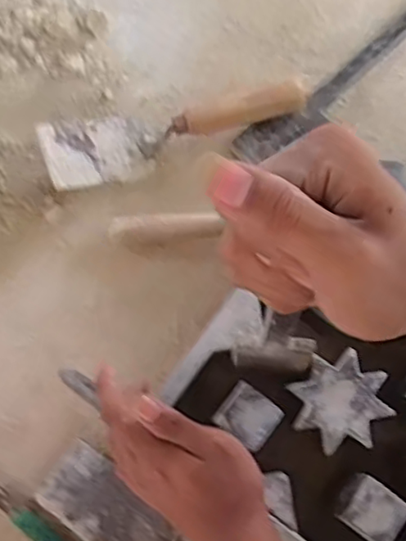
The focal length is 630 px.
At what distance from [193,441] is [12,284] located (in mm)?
311

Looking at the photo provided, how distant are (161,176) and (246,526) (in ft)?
1.233

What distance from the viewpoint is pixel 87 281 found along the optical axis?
0.643 metres

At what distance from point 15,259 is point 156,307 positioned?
6.12 inches

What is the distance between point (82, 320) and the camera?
0.636m

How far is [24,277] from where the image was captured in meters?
0.648

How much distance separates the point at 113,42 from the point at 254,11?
6.24 inches

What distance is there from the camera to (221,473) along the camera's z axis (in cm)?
41.5

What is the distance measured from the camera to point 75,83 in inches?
27.21

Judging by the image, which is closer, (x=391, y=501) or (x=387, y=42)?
(x=391, y=501)

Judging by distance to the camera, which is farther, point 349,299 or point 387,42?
point 387,42

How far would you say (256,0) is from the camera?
706 millimetres

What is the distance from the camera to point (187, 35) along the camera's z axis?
0.699 meters

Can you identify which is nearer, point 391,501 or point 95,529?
point 391,501

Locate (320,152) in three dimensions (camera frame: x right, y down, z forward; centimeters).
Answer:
(4.4, -4.4, 23.3)

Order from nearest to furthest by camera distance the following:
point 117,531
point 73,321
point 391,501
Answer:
point 391,501, point 117,531, point 73,321

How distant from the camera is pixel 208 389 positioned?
1.777ft

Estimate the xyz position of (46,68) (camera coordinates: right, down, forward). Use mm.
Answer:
(-169, -218, 699)

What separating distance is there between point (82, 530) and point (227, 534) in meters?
0.218

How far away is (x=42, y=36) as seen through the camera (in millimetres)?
702

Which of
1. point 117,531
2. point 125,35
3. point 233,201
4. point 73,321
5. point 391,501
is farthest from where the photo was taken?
point 125,35

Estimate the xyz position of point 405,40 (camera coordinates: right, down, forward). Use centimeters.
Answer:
(21.7, -24.5, 67.3)

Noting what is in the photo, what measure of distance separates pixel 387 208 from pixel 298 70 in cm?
49.1
